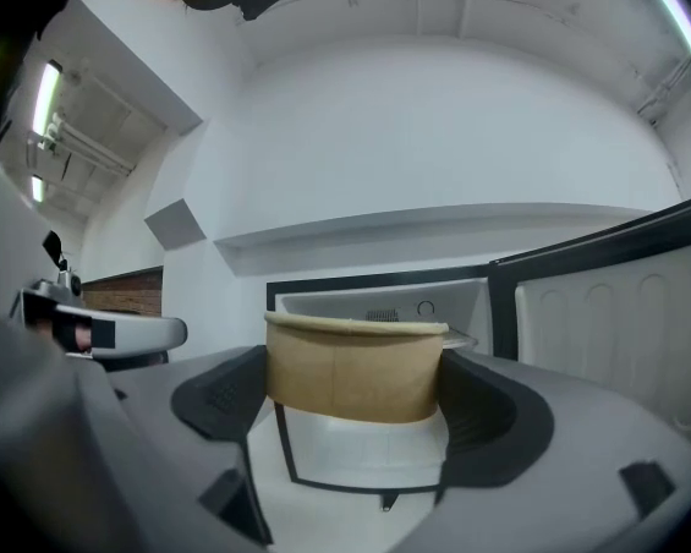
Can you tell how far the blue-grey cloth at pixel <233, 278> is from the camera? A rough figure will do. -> Not in frame
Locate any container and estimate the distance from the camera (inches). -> <352, 367>, 3 inches
